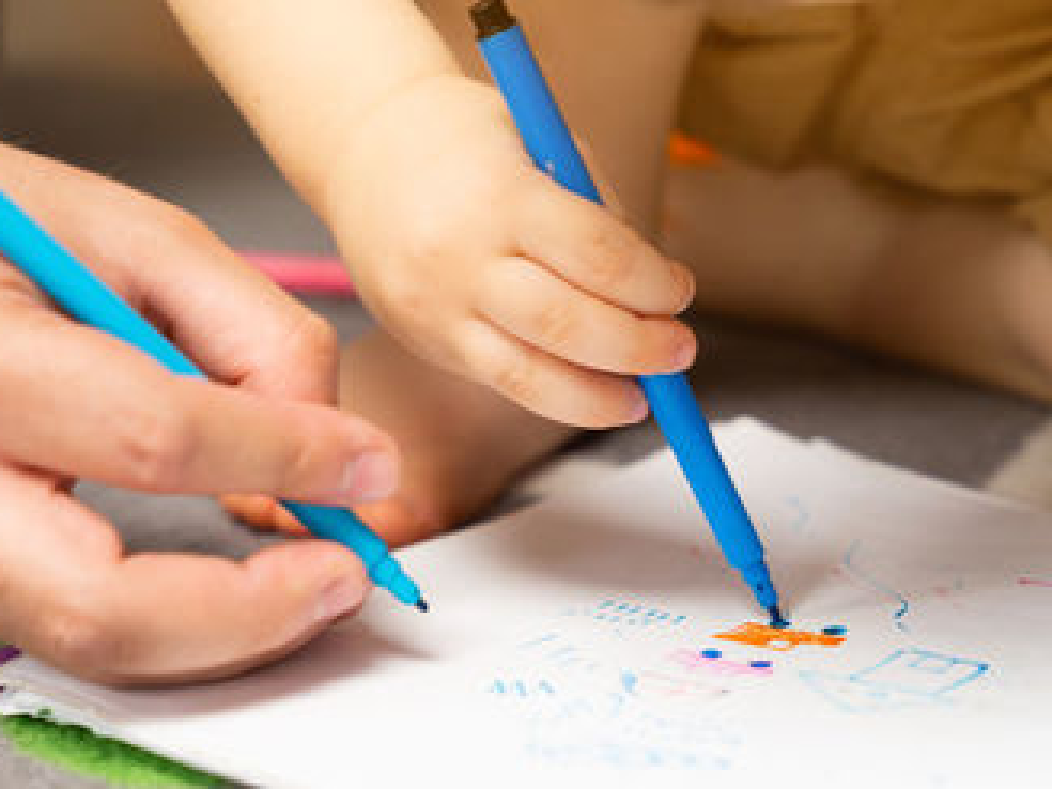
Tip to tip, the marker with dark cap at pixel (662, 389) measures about 14 centimeters.
